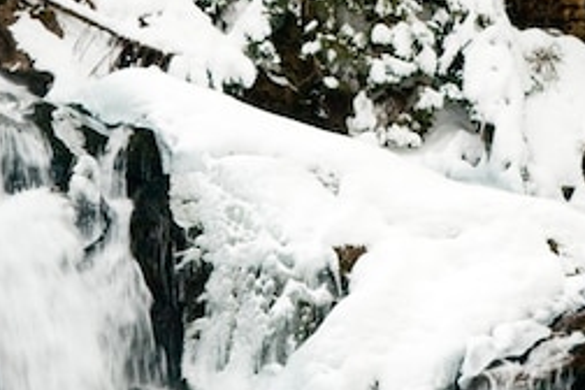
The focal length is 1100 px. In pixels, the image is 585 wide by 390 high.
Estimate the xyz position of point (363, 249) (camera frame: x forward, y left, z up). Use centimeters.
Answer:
(910, -59, -45)

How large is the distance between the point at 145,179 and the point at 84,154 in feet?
2.03

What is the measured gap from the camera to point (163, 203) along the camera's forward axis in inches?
395

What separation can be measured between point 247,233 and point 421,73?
5011mm

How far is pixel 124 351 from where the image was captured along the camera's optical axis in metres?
9.37

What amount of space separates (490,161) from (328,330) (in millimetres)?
5208

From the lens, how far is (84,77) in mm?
13473

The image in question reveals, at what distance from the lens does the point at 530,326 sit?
849 cm

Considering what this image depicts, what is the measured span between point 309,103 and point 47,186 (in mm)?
4560

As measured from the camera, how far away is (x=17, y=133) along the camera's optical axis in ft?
33.9

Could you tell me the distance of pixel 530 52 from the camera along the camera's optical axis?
14183mm

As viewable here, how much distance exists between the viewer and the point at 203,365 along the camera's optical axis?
9315 mm

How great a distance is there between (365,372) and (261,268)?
1445 mm

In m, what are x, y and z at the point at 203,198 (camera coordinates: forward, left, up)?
(9.69, 0.76, -0.02)

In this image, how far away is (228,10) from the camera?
14.6 meters

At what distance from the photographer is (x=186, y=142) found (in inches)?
390

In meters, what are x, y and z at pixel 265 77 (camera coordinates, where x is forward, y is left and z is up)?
(13.60, 0.32, 1.45)

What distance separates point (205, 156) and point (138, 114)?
1010 mm
